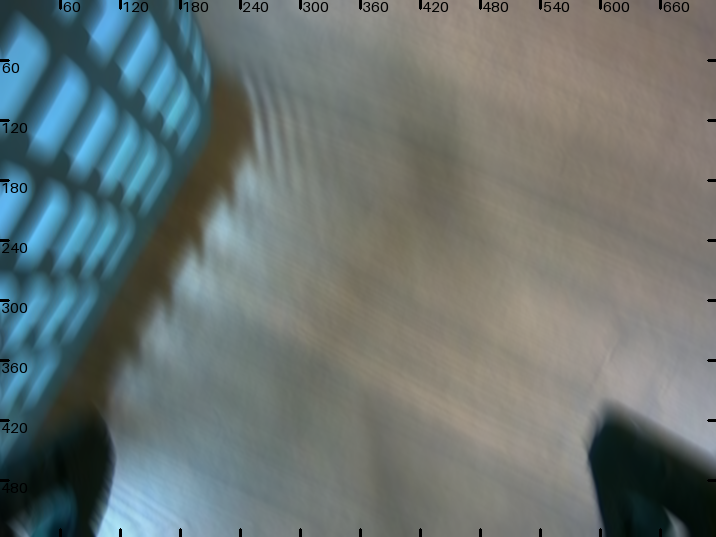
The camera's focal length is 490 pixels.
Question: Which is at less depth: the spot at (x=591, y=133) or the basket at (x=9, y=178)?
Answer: the basket at (x=9, y=178)

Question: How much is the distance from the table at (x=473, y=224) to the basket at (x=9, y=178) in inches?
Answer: approx. 9.0 inches

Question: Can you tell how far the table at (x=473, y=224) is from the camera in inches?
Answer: approx. 11.4 inches

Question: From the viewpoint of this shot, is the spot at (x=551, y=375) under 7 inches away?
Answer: no

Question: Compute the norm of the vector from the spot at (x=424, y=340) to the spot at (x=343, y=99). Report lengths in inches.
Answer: approx. 6.1 inches

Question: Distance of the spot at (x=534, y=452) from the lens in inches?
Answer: approx. 10.9 inches

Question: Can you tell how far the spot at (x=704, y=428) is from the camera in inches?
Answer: approx. 10.9 inches

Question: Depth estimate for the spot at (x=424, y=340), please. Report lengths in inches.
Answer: approx. 11.1 inches

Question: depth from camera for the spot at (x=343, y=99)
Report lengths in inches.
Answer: approx. 11.8 inches

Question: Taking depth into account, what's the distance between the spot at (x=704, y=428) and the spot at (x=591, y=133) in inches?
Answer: approx. 7.3 inches

